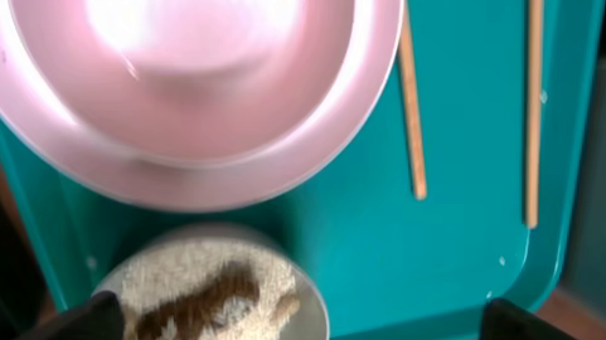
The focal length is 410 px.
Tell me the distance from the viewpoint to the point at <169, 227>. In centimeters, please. Looks like 22.5 cm.
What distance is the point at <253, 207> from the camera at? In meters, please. Close to 0.230 m.
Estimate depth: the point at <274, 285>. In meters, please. Its depth is about 0.231 m.
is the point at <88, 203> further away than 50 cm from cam No.
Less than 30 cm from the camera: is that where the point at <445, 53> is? Yes.
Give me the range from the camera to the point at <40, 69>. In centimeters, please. Around 14.4 cm.
